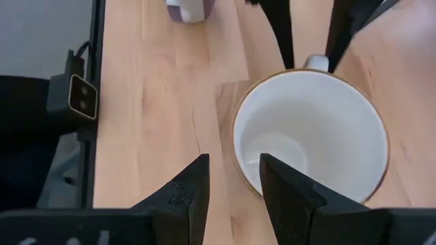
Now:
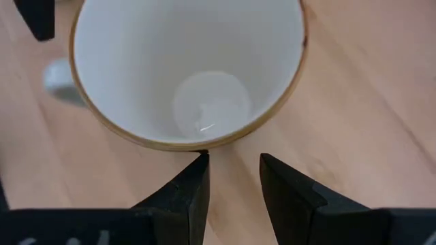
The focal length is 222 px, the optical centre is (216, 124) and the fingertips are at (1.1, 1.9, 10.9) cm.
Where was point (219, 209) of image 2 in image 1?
[243, 222]
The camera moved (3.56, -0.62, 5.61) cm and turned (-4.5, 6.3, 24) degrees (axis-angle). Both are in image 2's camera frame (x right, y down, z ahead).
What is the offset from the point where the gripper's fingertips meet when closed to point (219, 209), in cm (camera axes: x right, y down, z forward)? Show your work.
Match in image 1: (243, 222)
Lens distortion: small
Corrected for the turn = (243, 222) rotated by (4.5, -6.3, -24) degrees = (251, 187)
Shift in x = 251 - 219 = 32 px
Pixels from centre = 251 - 216 = 35 px
Depth = (focal length × move right - pixels from centre × move ahead) / shift = (222 × 3.56 - 35 × 5.61) / 32 = (790.32 - 196.35) / 32 = 593.97 / 32 = 18.6 cm
Right of the camera = (x - centre x) × depth / focal length = (219 - 216) × 18.6 / 222 = 0.3 cm
Down from the camera = (y - centre y) × depth / focal length = (209 - 124) × 18.6 / 222 = 7.1 cm
Offset = (right, down, depth) - fingertips = (0.3, 7.1, 18.6) - (1.1, 1.9, 10.9) = (-0.8, 5.2, 7.7) cm
Would the fingertips close on that exact spot? no
